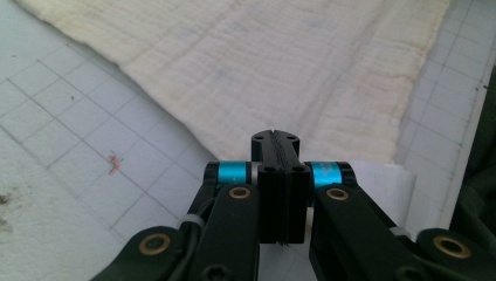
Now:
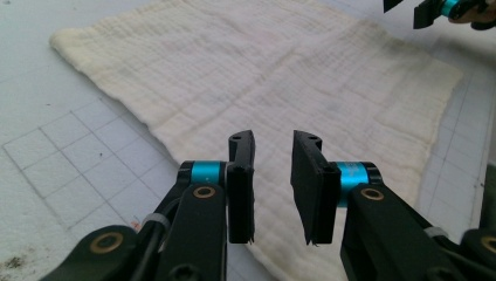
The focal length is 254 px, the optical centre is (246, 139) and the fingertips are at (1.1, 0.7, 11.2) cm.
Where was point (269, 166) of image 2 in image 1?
[248, 94]
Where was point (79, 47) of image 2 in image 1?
out of view
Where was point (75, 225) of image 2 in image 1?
[54, 163]
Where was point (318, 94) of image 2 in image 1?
[300, 12]
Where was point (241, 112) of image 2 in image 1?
[216, 42]
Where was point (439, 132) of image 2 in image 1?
[438, 37]
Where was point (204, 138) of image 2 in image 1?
[179, 73]
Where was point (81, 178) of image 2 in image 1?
[55, 121]
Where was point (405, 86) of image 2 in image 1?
out of view
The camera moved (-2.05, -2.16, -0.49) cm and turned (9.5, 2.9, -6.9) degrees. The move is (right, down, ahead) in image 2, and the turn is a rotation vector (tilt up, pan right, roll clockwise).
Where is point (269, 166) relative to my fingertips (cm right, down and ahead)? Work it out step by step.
Match in image 1: (248, 94)
Lens distortion: small
Corrected for the turn = (248, 94) rotated by (-9.5, -2.9, 6.9) degrees = (238, 136)
Shift in x = 238 − 269 = -31 px
Pixels from centre = 238 − 246 = -8 px
Depth = (focal length × move right − pixels from centre × move ahead) / shift = (254 × (-2.05) − (-8) × (-0.49)) / (-31) = (-520.7 − 3.92) / (-31) = -524.62 / (-31) = 16.9 cm
Right of the camera = (x − centre x) × depth / focal length = (269 − 246) × 16.9 / 254 = 1.5 cm
Down from the camera = (y − centre y) × depth / focal length = (166 − 139) × 16.9 / 254 = 1.8 cm
Offset = (right, down, depth) − fingertips = (1.5, 1.8, 16.9) − (1.1, 0.7, 11.2) = (0.4, 1.1, 5.7) cm
Between the fingers? no
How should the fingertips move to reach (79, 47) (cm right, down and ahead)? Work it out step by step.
Match in image 1: out of view, so can't triangulate
Estimated depth ≈ 21.2 cm
Right of the camera ≈ -14.1 cm
Down from the camera ≈ -7.8 cm
Offset = (right, down, depth) − fingertips = (-14.1, -7.8, 21.2) − (1.1, 0.7, 11.2) = (-15.2, -8.5, 10.0) cm
Between the fingers? no
